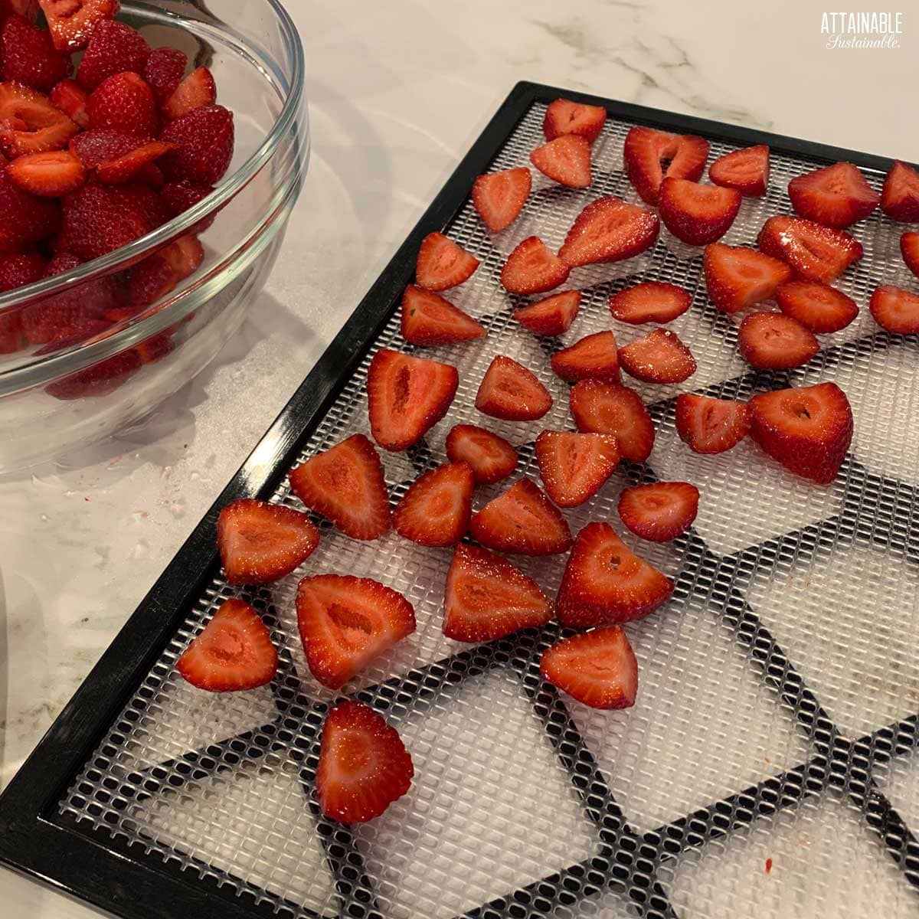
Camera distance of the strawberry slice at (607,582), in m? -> 0.490 m.
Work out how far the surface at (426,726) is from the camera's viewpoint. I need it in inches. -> 18.7 in.
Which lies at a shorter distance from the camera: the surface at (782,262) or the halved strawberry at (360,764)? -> The halved strawberry at (360,764).
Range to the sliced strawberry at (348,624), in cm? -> 48.1 cm.
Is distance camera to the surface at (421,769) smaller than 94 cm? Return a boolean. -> True
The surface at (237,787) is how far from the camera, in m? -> 0.461 m.
